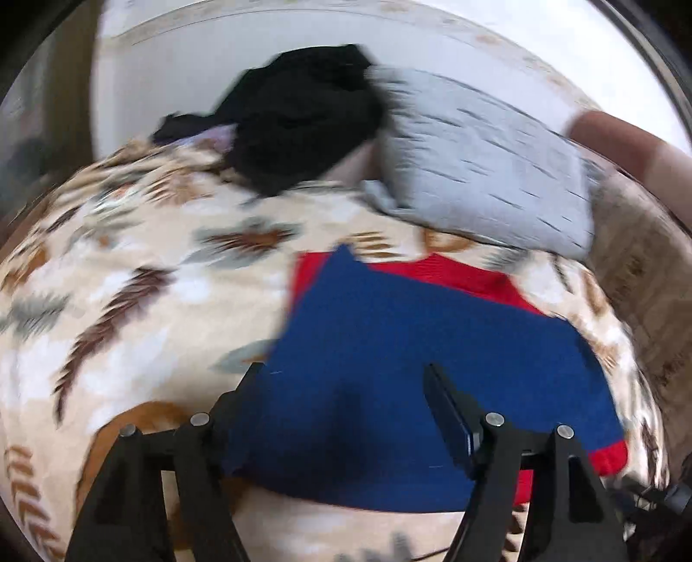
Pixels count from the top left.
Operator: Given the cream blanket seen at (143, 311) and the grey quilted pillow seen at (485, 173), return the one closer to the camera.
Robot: the cream blanket
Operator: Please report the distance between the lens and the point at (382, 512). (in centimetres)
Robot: roughly 13.8 cm
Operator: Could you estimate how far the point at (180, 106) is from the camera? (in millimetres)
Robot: roughly 620 mm
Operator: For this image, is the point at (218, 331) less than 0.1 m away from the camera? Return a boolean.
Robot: false
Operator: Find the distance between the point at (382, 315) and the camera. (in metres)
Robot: roughly 0.246 m
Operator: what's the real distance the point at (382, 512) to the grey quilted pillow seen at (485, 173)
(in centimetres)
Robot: roughly 49.8 cm
